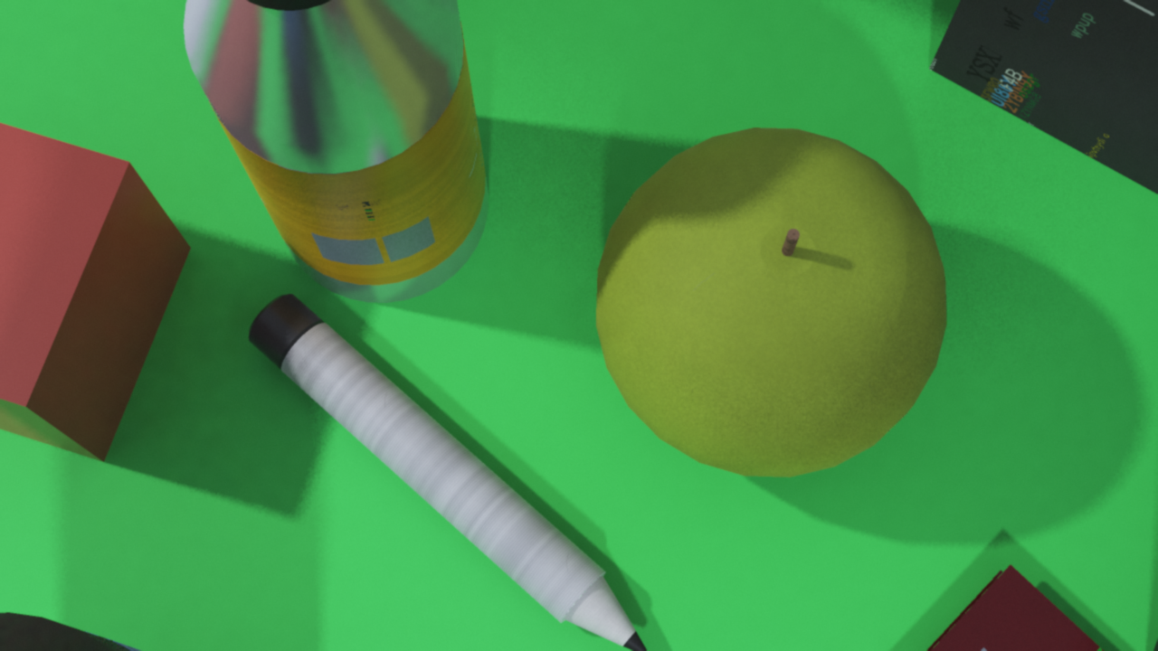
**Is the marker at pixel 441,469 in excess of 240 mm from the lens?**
yes

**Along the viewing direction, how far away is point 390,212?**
357 mm

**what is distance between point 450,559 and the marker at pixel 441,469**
25 mm

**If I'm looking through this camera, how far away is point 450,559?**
398 mm

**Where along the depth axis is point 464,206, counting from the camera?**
388 mm

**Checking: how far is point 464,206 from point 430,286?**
33 mm

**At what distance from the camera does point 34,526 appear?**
401 mm

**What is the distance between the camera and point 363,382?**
394 mm

